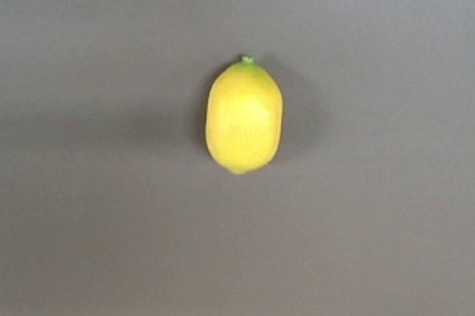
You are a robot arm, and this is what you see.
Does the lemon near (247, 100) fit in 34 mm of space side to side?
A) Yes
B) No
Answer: B
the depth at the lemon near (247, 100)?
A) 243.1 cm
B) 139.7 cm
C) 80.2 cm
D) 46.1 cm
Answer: D
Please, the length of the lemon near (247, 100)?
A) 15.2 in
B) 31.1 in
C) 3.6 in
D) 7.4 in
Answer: C
